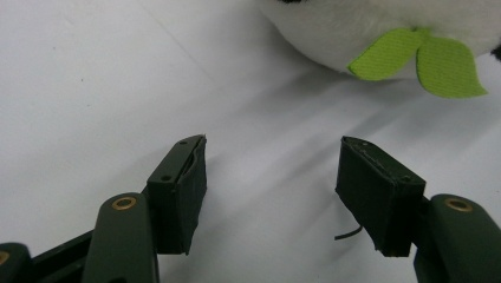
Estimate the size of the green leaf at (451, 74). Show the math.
Physical size: about 2.5 cm
Opposite edges: (451, 39), (451, 97)
Size in pixels = 97 - 39 = 58 px
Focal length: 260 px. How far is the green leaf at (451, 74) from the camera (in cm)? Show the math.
Depth = focal length * physical size / size in pixels = 260 * 2.5 / 58 = 11.2 cm
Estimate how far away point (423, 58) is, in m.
0.11
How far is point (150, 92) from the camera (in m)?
0.13
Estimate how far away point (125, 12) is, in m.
0.15
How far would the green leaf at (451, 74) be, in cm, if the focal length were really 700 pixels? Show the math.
Depth = focal length * physical size / size in pixels = 700 * 2.5 / 58 = 30.2 cm
